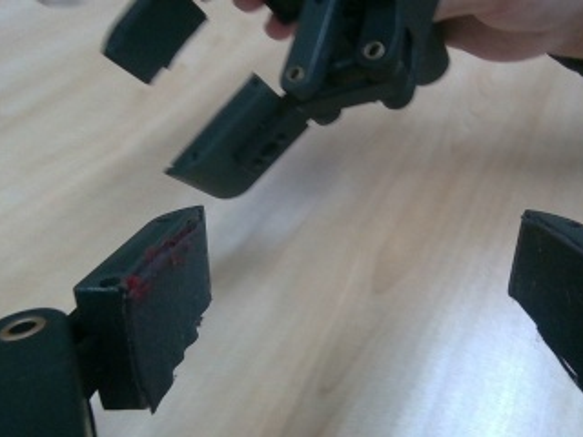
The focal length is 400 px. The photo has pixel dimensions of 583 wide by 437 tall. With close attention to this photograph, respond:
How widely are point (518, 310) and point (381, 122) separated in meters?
0.158

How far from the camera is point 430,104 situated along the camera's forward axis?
301 mm

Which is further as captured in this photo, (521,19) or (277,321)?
(277,321)

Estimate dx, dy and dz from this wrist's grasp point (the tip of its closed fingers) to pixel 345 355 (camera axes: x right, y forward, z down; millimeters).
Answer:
(7, 78, 59)

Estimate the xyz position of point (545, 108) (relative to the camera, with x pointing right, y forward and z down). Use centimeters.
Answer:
(20.4, 29.9, -8.9)

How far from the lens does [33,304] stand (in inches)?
8.18

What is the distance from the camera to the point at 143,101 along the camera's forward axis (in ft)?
0.987

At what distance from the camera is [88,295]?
6.6 cm

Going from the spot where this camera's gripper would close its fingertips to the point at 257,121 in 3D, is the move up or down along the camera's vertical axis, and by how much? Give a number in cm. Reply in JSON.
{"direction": "up", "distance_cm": 3.6}

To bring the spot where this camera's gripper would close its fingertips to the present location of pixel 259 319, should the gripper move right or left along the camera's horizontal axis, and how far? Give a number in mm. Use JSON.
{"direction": "left", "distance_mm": 35}

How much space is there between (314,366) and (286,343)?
17mm

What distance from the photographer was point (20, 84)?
31.1 centimetres

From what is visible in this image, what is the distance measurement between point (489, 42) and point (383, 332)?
0.143 m

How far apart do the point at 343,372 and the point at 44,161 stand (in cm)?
22.7

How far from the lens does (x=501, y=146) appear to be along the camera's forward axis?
27.4 cm

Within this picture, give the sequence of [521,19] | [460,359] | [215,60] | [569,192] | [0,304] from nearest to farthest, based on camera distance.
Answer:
[521,19]
[460,359]
[0,304]
[569,192]
[215,60]

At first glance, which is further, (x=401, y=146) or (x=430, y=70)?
(x=401, y=146)

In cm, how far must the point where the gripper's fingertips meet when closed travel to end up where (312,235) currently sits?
11.8

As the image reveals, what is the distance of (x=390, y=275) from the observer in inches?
8.44

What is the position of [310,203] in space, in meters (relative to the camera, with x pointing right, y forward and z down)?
(0.012, 0.245, -0.010)

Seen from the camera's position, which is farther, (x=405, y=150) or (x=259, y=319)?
(x=405, y=150)

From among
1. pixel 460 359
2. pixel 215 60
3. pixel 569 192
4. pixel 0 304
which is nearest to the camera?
pixel 460 359

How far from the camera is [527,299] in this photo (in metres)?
0.090

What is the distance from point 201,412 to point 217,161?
11.9 centimetres

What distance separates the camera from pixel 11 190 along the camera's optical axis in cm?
25.1

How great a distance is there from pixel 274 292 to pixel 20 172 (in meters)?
0.180

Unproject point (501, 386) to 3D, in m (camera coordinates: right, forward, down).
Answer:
(0.100, 0.179, 0.080)
